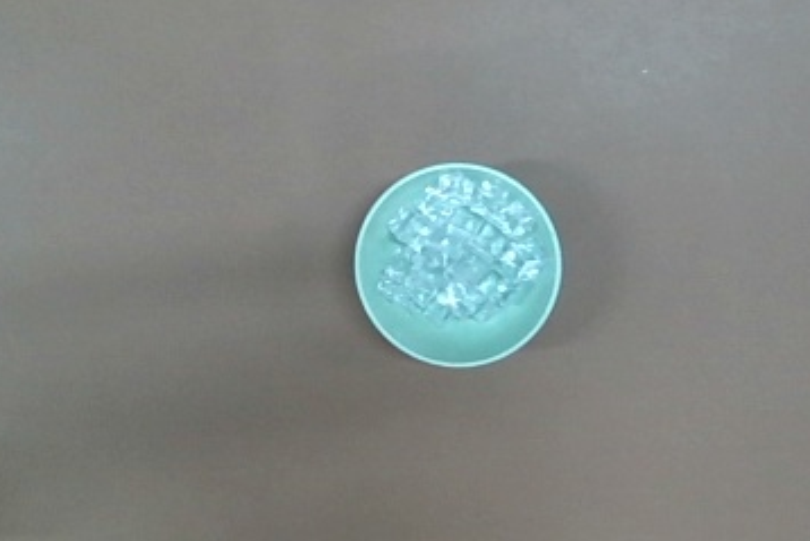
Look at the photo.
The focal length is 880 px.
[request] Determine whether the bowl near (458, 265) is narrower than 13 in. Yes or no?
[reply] Yes
